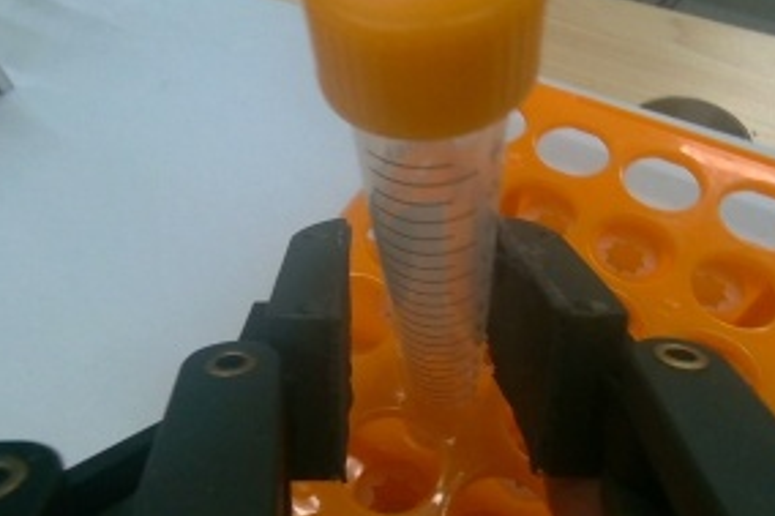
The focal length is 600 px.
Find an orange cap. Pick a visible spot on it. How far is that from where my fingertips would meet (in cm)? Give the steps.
Where the fingertips would meet: at (425, 310), depth ~ 11.2 cm
Orange cap: at (424, 15), depth ~ 4.3 cm
Forward = object depth - fingertip depth = 4.3 - 11.2 = -6.9 cm
Right of the fingertips ~ -0.5 cm
Down from the fingertips ~ -2.6 cm
Distance = sqrt(forward**2 + right**2 + down**2) = sqrt((-6.9)**2 + (-0.5)**2 + (-2.6)**2) = 7.4 cm
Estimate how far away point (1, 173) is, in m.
0.223
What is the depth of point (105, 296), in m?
0.190
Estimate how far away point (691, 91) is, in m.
0.259
